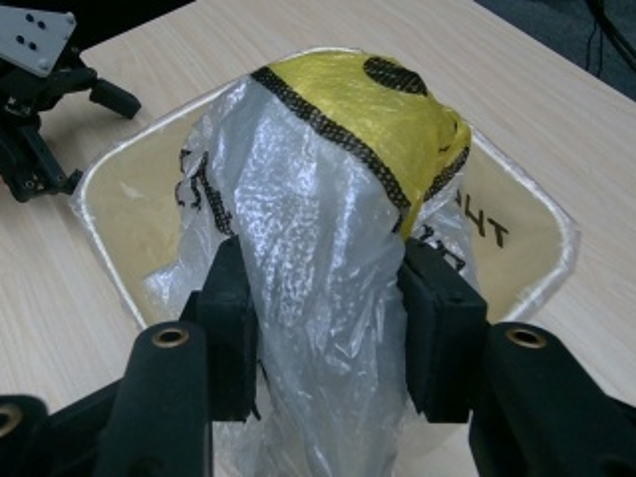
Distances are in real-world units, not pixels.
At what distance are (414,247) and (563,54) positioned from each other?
63.35 inches

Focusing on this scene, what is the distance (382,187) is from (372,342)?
0.096ft

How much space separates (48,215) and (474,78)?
0.402 metres

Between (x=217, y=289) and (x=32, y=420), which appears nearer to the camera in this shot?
(x=32, y=420)

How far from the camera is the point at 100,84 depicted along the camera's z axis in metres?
0.358

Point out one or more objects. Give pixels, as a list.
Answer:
- clear plastic bag (315, 247)

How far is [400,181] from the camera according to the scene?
85 millimetres

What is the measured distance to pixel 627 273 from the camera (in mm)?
331

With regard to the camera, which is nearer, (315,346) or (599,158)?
(315,346)

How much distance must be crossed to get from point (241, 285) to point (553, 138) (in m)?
0.393

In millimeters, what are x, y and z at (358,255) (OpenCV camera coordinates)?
(7, 3, 81)

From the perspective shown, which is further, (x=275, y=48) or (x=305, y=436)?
(x=275, y=48)

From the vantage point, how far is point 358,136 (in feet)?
0.274

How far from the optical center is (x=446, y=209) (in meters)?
0.118

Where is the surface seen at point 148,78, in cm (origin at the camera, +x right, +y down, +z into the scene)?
(-16.8, -15.9, 41.5)

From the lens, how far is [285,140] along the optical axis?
86 mm

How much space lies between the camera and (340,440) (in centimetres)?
8.2

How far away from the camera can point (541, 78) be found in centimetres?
42.6
